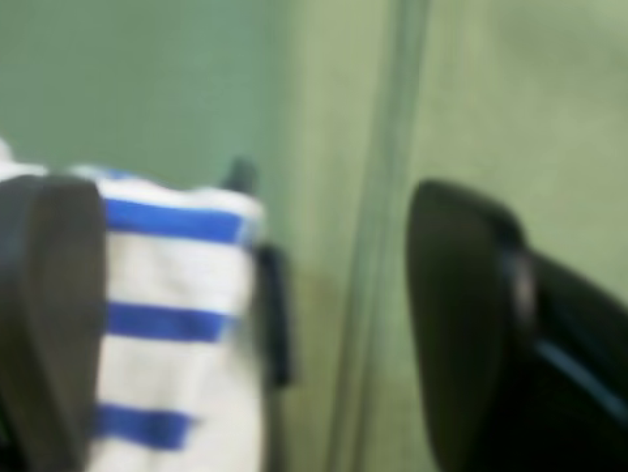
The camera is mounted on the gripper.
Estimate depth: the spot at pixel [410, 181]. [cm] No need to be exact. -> Roughly 17 cm from the viewpoint.
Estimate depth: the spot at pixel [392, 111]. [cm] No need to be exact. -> Roughly 17 cm from the viewpoint.
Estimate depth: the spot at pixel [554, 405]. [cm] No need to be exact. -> Roughly 8 cm from the viewpoint.
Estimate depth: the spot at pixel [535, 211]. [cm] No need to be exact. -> Roughly 17 cm from the viewpoint.
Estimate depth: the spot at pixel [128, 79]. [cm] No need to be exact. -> Roughly 17 cm from the viewpoint.
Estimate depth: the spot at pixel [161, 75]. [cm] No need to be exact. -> Roughly 17 cm from the viewpoint.
